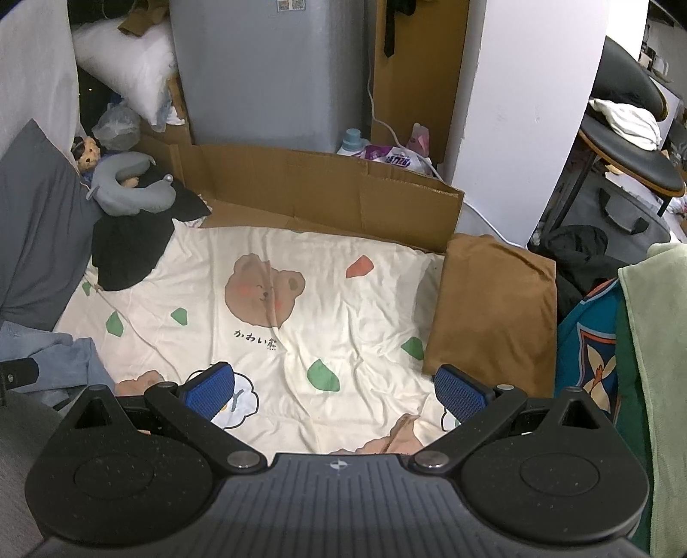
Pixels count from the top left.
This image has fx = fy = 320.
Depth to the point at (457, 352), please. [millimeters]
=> 561 mm
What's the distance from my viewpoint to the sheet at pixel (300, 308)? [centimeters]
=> 71.4 cm
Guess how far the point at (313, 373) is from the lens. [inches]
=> 24.4 in
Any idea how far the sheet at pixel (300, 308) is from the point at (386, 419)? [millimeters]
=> 306 mm
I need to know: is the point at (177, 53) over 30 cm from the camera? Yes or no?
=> Yes
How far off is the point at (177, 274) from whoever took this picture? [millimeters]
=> 773 mm
